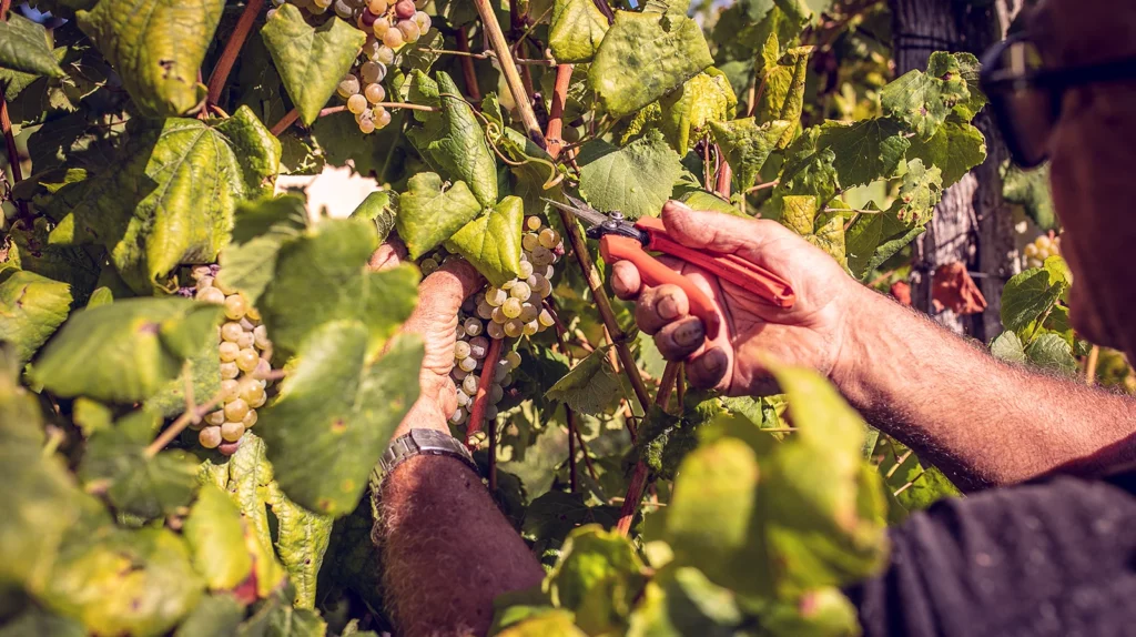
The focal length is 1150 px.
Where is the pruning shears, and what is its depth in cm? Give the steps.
Position in the image: (660, 274)
Opposite edges: (547, 201), (788, 307)
Size in pixels = √((788 - 547)² + (307 - 201)²) = 263 px
Real size ≈ 17.0 cm
Distance from the camera = focal length × real size / size in pixels = 1150 × 17.0 / 263 = 74.3 cm
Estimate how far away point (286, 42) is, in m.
0.670
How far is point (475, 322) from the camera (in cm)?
79.5
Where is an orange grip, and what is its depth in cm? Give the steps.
Position in the image: (661, 277)
Opposite edges: (605, 235), (720, 322)
Size in pixels = √((720 - 605)² + (322 - 235)²) = 144 px
Real size ≈ 9.1 cm
Distance from the camera = focal length × real size / size in pixels = 1150 × 9.1 / 144 = 72.7 cm
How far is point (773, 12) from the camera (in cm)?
97.8
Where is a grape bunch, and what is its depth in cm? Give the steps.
Position in the image: (504, 316)
Opposite edges: (452, 422), (547, 226)
Size in pixels = √((547 - 452)² + (422 - 226)²) = 218 px
Real size ≈ 15.0 cm
Distance from the camera = focal length × real size / size in pixels = 1150 × 15.0 / 218 = 79.1 cm
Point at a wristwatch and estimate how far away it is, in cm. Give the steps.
Position in the image: (423, 448)
Opposite edges: (378, 458), (465, 445)
Size in pixels = √((465 - 378)² + (458 - 445)²) = 88 px
Real size ≈ 5.7 cm
Distance from the camera = focal length × real size / size in pixels = 1150 × 5.7 / 88 = 74.5 cm
